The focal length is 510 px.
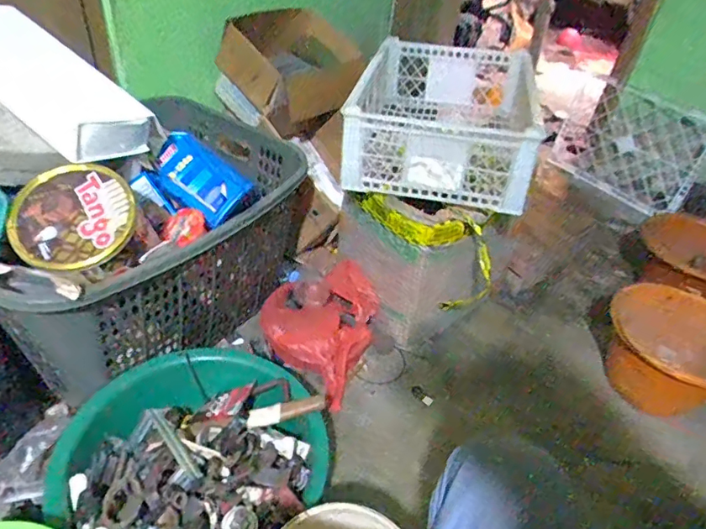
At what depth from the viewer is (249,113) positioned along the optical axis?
1.177 metres

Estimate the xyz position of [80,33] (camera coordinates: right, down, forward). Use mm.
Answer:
(-500, -425, 934)

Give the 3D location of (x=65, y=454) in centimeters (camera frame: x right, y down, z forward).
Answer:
(-38.2, 25.3, 67.6)

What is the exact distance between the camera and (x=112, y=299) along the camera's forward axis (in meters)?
0.676

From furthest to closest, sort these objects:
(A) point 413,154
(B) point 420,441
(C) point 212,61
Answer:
(C) point 212,61 → (B) point 420,441 → (A) point 413,154

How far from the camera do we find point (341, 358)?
94.2 centimetres

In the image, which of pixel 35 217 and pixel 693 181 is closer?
pixel 35 217

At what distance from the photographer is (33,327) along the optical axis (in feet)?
2.196

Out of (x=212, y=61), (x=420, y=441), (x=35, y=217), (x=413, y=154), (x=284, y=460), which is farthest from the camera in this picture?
(x=212, y=61)

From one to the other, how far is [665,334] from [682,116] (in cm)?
61.6

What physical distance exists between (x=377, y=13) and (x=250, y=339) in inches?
27.88

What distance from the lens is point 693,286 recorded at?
39.95 inches

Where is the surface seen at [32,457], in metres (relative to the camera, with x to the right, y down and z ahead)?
(-0.474, 0.285, 0.754)

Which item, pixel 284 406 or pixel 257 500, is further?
pixel 284 406

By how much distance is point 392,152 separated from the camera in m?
0.840

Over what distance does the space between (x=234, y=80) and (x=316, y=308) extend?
0.565m

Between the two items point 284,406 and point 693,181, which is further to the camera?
point 693,181

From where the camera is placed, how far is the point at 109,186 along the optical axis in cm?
64.6

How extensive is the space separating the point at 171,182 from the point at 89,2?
418 mm

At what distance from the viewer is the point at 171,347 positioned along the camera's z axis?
832 mm

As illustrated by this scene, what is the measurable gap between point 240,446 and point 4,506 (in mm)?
324

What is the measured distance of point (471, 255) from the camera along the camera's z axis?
34.64 inches

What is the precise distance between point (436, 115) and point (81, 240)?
79.0 centimetres
